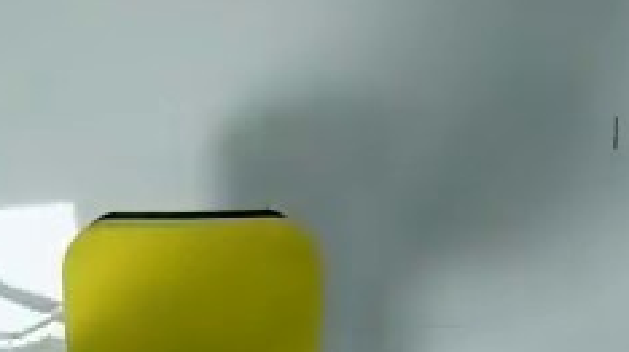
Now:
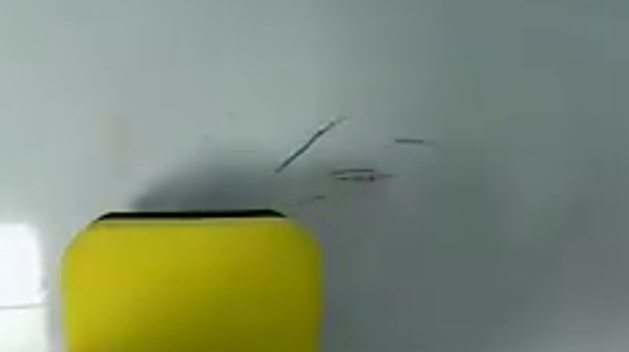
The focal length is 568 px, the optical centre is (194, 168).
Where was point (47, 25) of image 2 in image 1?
hidden
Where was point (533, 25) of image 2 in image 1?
[531, 259]
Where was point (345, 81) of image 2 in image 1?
[377, 323]
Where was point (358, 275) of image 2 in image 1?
out of view
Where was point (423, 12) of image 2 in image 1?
[442, 264]
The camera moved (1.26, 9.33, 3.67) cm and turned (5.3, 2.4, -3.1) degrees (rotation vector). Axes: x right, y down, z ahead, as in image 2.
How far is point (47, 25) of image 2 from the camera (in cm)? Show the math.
Match in image 1: hidden, so can't triangulate
Depth by eye: about 14.3 cm
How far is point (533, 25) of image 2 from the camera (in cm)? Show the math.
Match in image 1: (531, 259)
Lens distortion: too large to triangulate
Depth by eye: about 13.5 cm
